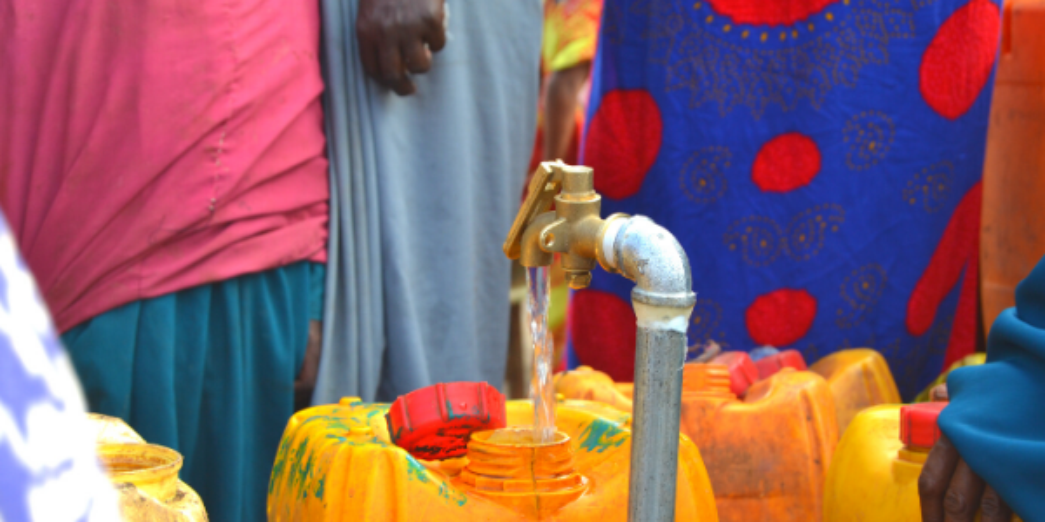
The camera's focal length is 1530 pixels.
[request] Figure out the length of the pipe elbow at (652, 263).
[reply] 60 mm or so.
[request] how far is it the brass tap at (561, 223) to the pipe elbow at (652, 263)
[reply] That's roughly 71 mm.
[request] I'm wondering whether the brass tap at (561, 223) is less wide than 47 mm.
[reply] no
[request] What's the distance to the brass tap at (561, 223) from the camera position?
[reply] 883 mm.
